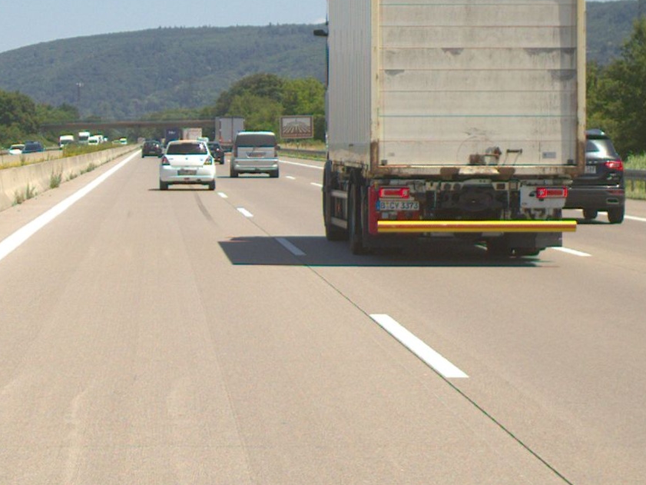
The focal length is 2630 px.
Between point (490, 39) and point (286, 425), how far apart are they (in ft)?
54.3

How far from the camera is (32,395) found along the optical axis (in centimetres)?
1552

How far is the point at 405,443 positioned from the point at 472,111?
56.0ft

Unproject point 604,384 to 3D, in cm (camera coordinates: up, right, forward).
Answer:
(-88, 175, 1656)

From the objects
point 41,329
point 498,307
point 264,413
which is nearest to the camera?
point 264,413

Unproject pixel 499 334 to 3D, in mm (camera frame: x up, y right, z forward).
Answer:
(-712, 1381, 20731)

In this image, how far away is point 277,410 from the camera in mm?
14816

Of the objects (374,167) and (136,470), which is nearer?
(136,470)

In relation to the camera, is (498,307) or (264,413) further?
(498,307)

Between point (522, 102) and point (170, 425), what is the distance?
16660 mm

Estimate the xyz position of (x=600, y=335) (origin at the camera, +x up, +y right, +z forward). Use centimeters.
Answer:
(-71, 214, 2058)

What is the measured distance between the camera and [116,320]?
72.1 ft

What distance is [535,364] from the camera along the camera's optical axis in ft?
59.0

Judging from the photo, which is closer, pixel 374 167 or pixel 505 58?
pixel 505 58

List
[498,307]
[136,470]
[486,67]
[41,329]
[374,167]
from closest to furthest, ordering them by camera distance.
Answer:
[136,470]
[41,329]
[498,307]
[486,67]
[374,167]

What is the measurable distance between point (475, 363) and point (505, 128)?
12.5 metres

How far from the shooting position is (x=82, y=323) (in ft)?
69.7

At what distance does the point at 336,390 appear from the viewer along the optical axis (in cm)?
1606

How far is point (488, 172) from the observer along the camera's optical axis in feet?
99.2

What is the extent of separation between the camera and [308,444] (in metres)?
13.2

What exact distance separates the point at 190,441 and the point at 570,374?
461cm

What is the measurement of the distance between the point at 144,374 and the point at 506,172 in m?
13.7

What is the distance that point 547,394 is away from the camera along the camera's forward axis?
15.9 metres
